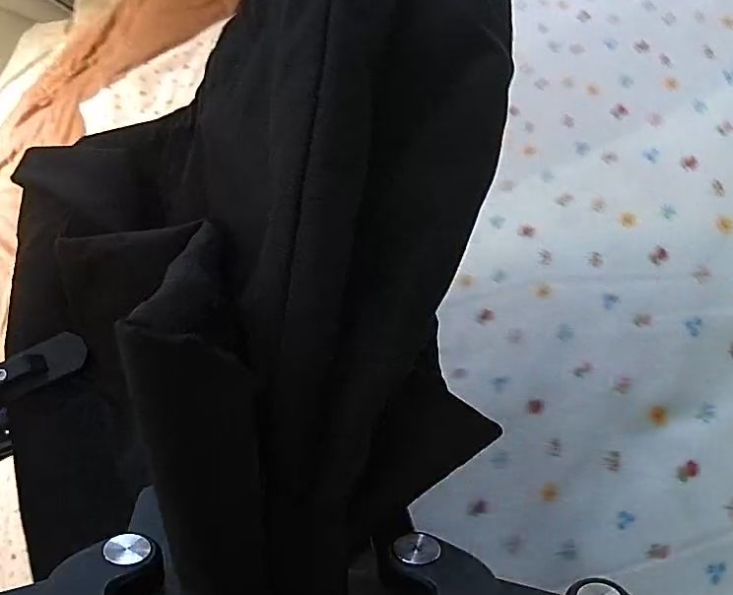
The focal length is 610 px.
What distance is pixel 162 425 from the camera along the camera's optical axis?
0.242ft

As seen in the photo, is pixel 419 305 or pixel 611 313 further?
pixel 611 313

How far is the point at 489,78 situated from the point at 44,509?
18.2 centimetres

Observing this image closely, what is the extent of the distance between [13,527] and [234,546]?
0.523 m

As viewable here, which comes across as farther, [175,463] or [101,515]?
[101,515]

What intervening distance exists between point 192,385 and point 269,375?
1.1 cm

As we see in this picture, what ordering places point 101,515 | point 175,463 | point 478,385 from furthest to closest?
point 478,385, point 101,515, point 175,463

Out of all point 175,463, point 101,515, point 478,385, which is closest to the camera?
point 175,463

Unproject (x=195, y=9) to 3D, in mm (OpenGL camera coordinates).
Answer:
(-219, 389, -748)

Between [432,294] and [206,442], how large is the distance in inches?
1.43

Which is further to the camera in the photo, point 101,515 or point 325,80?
point 101,515

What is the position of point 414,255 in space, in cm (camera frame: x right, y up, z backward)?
(0.7, 0.6, -8.6)

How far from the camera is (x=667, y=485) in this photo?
18.2cm

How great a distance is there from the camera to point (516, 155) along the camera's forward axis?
29.8 centimetres

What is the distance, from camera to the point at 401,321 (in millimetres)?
85

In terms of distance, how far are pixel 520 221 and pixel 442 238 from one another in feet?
0.664

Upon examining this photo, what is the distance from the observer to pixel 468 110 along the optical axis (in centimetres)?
8.7

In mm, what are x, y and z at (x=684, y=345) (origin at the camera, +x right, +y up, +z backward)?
(115, -17, -202)

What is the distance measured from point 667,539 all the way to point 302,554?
0.479 feet

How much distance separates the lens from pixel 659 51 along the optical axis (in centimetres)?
26.3

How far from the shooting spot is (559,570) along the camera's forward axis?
0.625ft

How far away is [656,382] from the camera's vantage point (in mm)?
202

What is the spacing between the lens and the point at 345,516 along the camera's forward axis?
85mm
